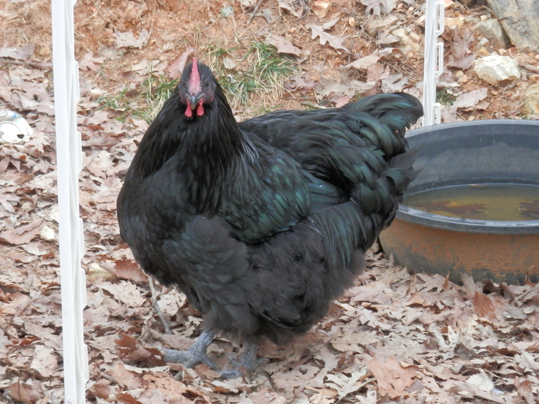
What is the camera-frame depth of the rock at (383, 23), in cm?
539.4
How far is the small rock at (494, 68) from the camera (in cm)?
518.9
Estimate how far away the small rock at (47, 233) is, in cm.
433.3
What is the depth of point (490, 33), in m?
5.355
